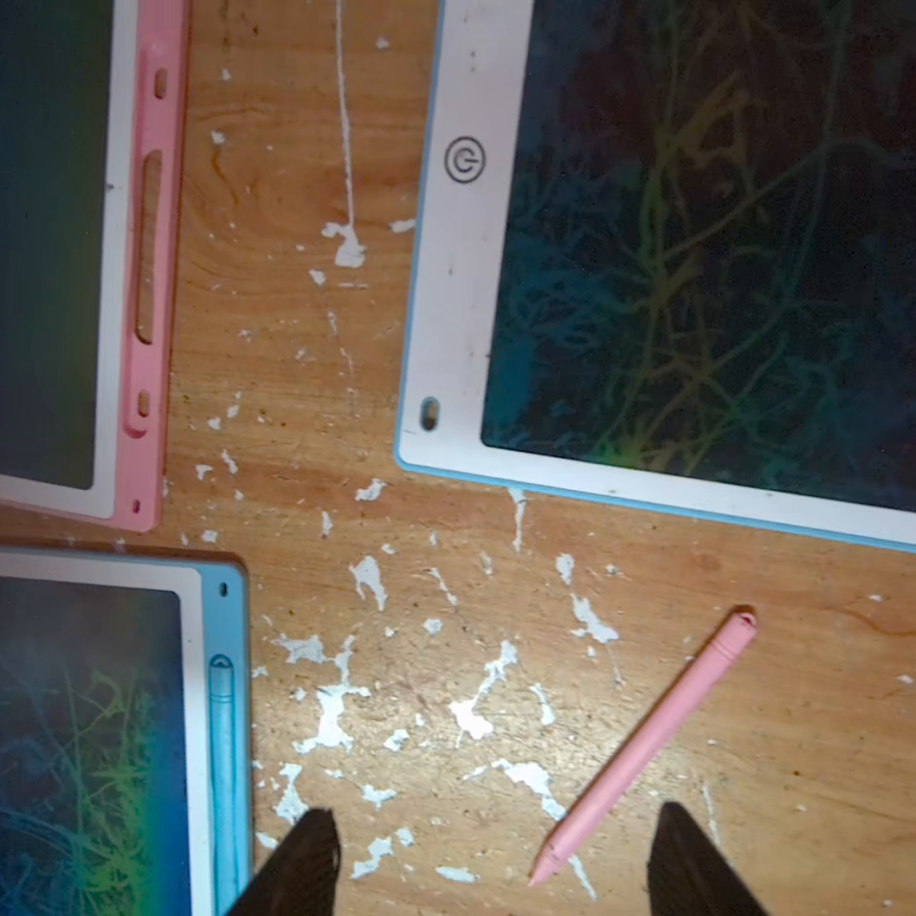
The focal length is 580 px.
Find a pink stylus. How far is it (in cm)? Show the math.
Location: (735, 633)
Edge pixels: (529, 883), (752, 614)
Apparent size = √((752 − 529)² + (883 − 614)²) = 349 px
Real size ≈ 12.0 cm
Distance from the camera = focal length × real size / apparent size = 580 × 12.0 / 349 = 19.9 cm
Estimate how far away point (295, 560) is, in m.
0.21
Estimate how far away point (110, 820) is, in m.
0.24
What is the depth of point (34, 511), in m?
0.22
